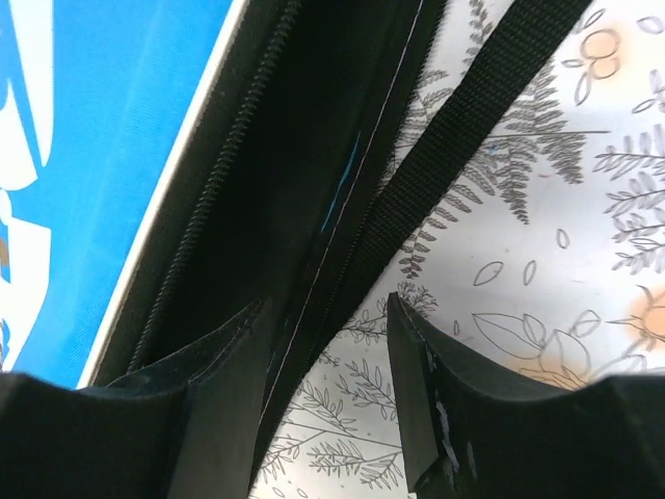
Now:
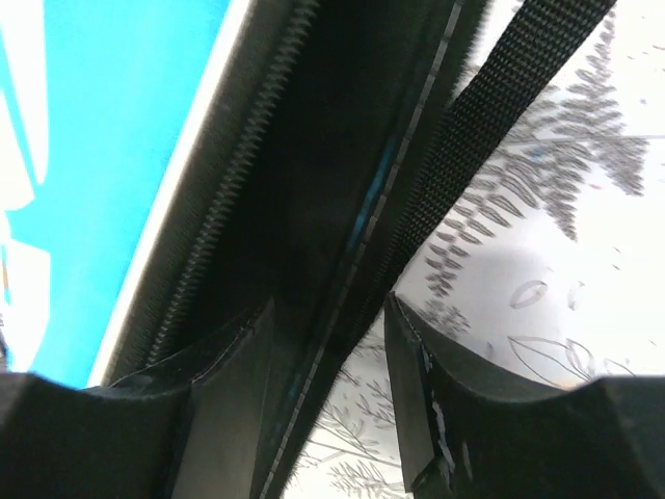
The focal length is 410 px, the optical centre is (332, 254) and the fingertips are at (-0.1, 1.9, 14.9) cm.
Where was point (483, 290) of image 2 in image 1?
[449, 271]
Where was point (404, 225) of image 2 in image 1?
[379, 213]
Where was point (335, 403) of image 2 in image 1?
[315, 385]
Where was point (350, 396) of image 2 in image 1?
[330, 377]
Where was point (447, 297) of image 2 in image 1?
[417, 279]
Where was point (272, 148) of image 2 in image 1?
[255, 140]
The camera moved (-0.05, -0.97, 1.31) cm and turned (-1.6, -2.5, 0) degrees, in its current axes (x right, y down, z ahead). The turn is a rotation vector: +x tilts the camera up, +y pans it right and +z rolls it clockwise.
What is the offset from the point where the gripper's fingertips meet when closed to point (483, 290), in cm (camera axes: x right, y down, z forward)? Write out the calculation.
In image 1: (449, 271)
Lens distortion: small
With the camera's turn undone = (449, 271) rotated by (1.6, 2.5, 0) degrees = (469, 260)
Parallax in y = 260 - 290 = -30 px
Pixels from centre = 260 - 254 = 6 px
Depth = (focal length * move down - pixels from centre * move ahead) / parallax = (410 * (-0.97) - 6 * 1.31) / (-30) = (-397.7 - 7.86) / (-30) = -405.56 / (-30) = 13.5 cm
Right of the camera = (x - centre x) * depth / focal length = (483 - 332) * 13.5 / 410 = 5.0 cm
Down from the camera = (y - centre y) * depth / focal length = (290 - 254) * 13.5 / 410 = 1.2 cm
From the fingertips = (right, down, depth) - fingertips = (5.0, 1.2, 13.5) - (-0.1, 1.9, 14.9) = (5.1, -0.7, -1.4) cm
Between the fingers? no
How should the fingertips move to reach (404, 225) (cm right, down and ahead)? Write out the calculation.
In image 1: (379, 213)
Lens distortion: small
With the camera's turn undone = (379, 213) rotated by (1.6, 2.5, 0) degrees = (397, 201)
Parallax in y = 201 - 225 = -24 px
Pixels from centre = 201 - 254 = -53 px
Depth = (focal length * move down - pixels from centre * move ahead) / parallax = (410 * (-0.97) - (-53) * 1.31) / (-24) = (-397.7 - (-69.43)) / (-24) = -328.27 / (-24) = 13.7 cm
Right of the camera = (x - centre x) * depth / focal length = (404 - 332) * 13.7 / 410 = 2.4 cm
Down from the camera = (y - centre y) * depth / focal length = (225 - 254) * 13.7 / 410 = -1.0 cm
From the fingertips = (right, down, depth) - fingertips = (2.4, -1.0, 13.7) - (-0.1, 1.9, 14.9) = (2.5, -2.9, -1.2) cm
Between the fingers? no
